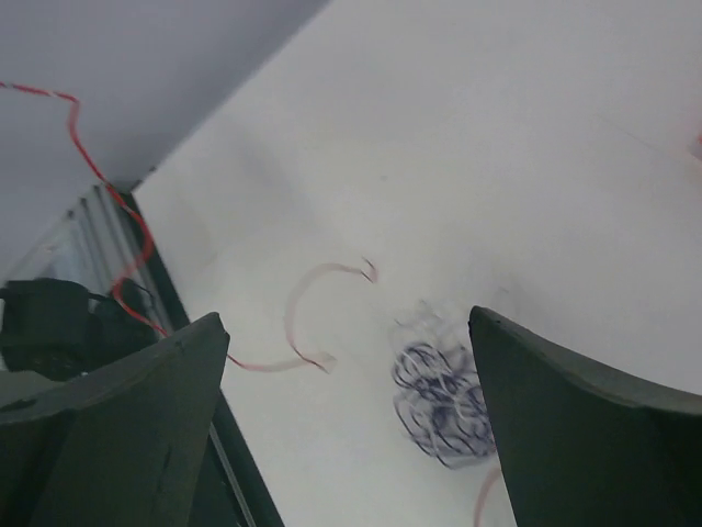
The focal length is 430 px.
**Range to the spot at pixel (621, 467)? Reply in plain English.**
The spot at pixel (621, 467) sits about 6.7 centimetres away.

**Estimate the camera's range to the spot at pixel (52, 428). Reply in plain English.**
That's 6.2 centimetres.

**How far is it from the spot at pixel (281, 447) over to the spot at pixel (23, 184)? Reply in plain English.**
~54.4 centimetres

